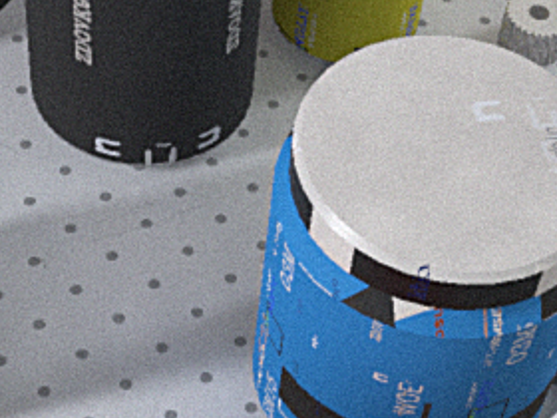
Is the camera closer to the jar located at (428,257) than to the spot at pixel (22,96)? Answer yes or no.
Yes
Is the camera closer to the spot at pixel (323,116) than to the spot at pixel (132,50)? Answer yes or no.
Yes
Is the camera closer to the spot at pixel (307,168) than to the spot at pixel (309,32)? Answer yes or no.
Yes
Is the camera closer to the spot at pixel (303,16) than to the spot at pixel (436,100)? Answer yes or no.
No
